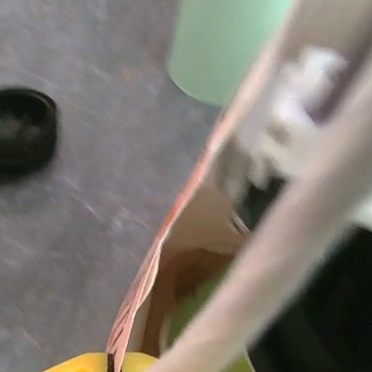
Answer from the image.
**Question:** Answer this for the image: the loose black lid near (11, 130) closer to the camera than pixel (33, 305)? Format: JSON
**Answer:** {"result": false}

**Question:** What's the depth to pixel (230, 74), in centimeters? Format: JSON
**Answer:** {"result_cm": 47.1}

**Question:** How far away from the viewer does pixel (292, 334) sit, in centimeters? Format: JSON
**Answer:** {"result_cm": 16.5}

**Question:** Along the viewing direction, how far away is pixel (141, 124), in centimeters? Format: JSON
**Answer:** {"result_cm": 46.5}

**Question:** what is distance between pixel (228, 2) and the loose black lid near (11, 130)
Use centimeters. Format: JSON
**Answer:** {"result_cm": 22.0}

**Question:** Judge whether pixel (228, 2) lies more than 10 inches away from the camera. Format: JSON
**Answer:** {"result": true}

